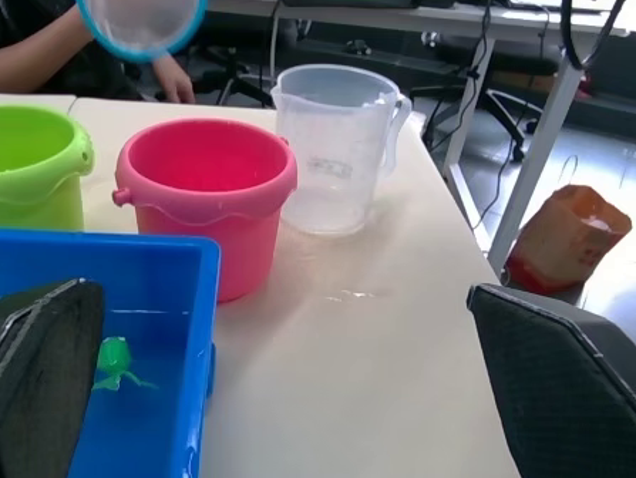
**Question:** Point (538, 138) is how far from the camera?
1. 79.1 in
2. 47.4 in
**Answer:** 2

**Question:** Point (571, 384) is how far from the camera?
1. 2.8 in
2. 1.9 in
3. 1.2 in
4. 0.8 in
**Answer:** 1

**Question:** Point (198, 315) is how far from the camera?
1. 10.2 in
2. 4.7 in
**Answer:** 1

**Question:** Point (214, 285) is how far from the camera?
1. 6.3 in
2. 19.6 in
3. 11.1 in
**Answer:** 3

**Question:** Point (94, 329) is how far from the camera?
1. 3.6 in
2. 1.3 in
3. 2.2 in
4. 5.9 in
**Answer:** 1

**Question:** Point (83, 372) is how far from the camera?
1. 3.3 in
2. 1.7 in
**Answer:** 1

